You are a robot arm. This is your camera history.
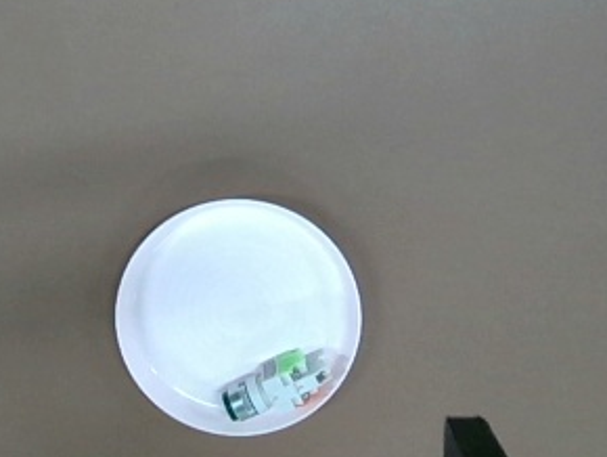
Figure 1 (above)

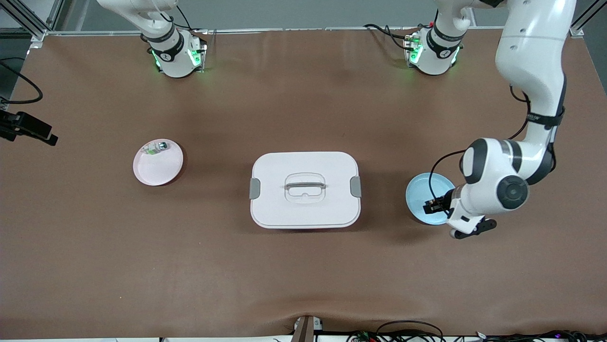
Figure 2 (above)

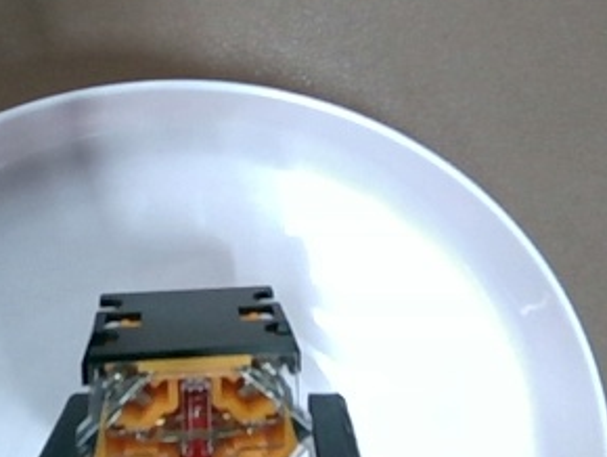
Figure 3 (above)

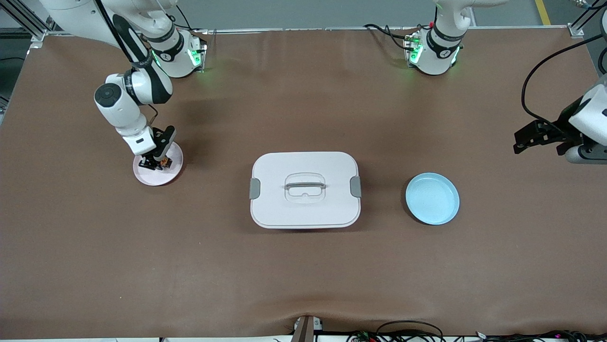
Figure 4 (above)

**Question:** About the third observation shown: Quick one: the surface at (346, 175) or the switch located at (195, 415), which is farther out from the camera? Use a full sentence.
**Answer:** Of the pair the switch located at (195, 415) and the surface at (346, 175), the one farther out is the surface at (346, 175).

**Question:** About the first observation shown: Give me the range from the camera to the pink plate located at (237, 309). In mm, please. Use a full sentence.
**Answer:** The pink plate located at (237, 309) has a depth from the camera of 626 millimetres.

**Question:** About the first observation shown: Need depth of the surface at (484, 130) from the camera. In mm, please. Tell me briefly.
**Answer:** The surface at (484, 130) is at a depth of 606 millimetres.

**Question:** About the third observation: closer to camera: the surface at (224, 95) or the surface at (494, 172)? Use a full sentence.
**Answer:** When the surface at (224, 95) and the surface at (494, 172) are compared by distance to the camera, the closer is the surface at (224, 95).

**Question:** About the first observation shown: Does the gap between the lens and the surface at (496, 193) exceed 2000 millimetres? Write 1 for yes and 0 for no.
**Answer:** 0

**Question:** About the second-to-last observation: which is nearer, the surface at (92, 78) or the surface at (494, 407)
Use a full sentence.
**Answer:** Checking the surface at (92, 78) against the surface at (494, 407), the one with less depth is the surface at (92, 78).

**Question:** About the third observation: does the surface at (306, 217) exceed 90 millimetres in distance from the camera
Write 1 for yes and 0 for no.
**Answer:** 1

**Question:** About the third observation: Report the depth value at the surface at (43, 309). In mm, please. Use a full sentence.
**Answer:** The camera is separated from the surface at (43, 309) by 162 millimetres.

